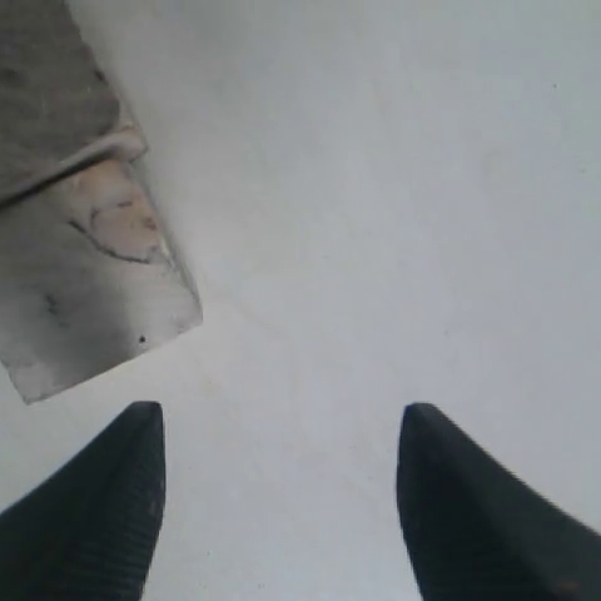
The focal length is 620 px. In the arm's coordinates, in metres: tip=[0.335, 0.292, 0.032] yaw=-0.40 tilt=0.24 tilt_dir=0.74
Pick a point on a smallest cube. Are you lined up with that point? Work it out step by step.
Smallest cube: at (80, 282)
Spot straight below the gripper: (256, 371)
Error right in the image ≈ -0.038 m
Error up in the image ≈ 0.029 m
Image right, in the arm's axes = (cos(yaw), sin(yaw)) = (cos(-0.40), sin(-0.40)) = (0.921, -0.389)
Image up, in the arm's axes = (-sin(yaw), cos(yaw)) = (0.389, 0.921)
Move = error right * image right + error up * image up = -0.038 * (0.921, -0.389) + 0.029 * (0.389, 0.921) = (-0.024, 0.041) m
Target = tip + move = (0.335, 0.292) + (-0.024, 0.041) = (0.311, 0.333) m
Length of the move = sqrt((-0.024)^2 + 0.041^2) = 0.048 m
Lined up (within 0.02 m)? 0.048 >= 0.02, so no
